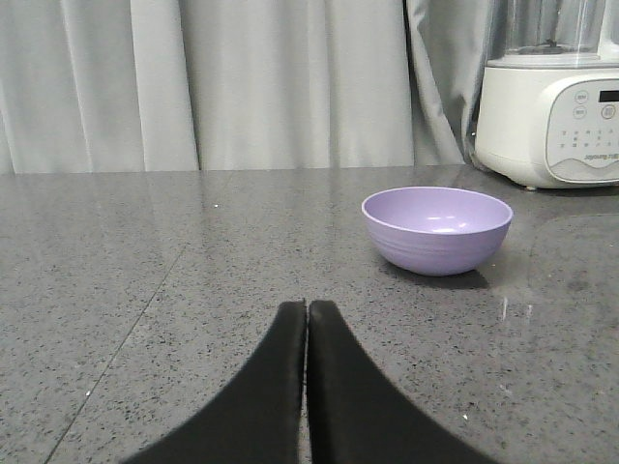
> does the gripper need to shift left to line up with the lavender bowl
no
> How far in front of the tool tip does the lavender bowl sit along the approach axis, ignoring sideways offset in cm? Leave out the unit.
26.1
